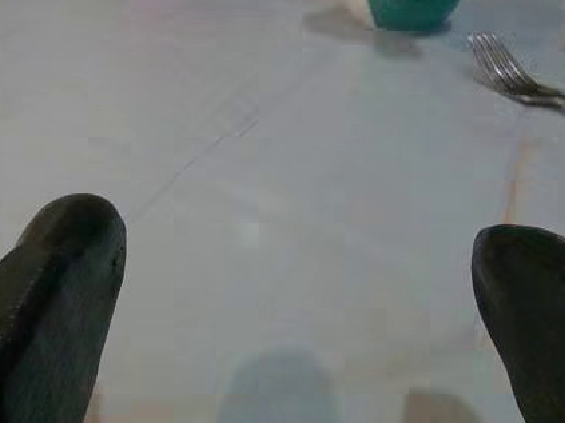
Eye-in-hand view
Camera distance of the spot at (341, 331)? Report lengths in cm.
14.0 cm

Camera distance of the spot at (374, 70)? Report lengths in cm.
29.0 cm

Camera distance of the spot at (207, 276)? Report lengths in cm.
15.6 cm

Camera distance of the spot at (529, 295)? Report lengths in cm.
8.3 cm

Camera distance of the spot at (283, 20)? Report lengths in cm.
36.7 cm

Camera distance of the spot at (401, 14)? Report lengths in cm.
32.3 cm

